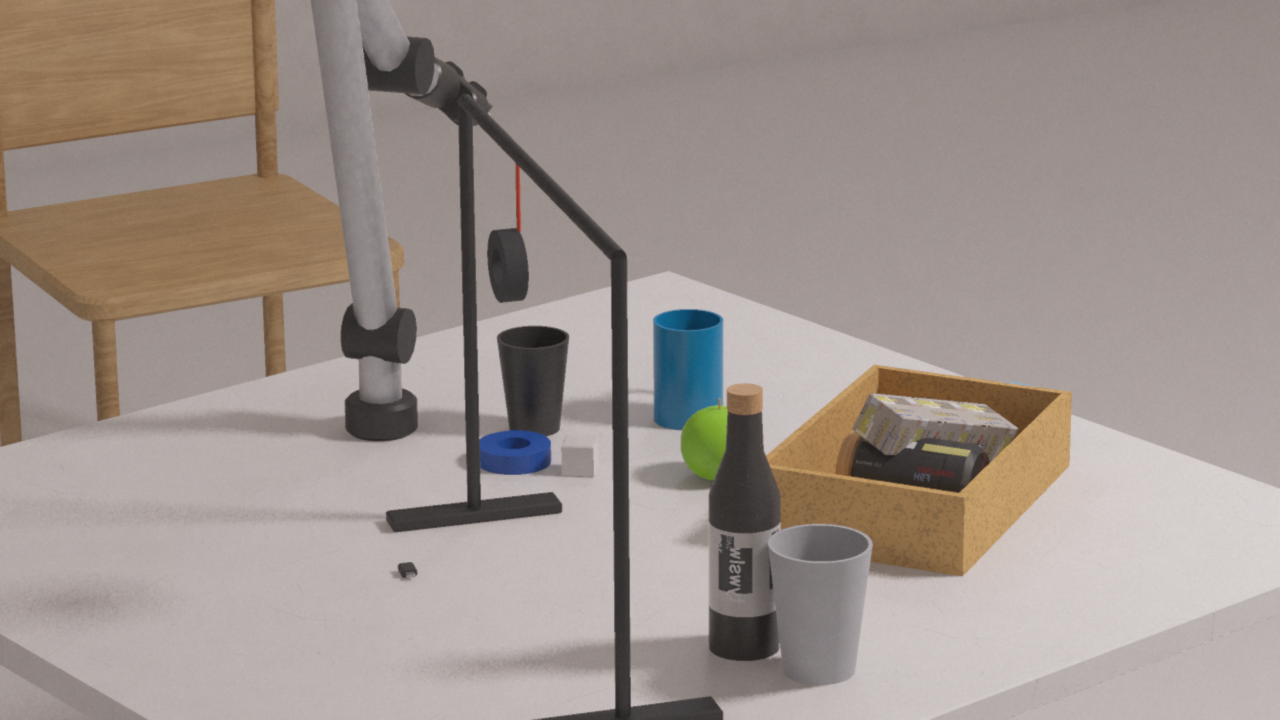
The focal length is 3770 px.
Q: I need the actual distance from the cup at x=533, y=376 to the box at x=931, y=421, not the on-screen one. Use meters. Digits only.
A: 0.43
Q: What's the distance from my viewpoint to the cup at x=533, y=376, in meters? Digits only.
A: 3.64
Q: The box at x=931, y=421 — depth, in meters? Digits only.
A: 3.43
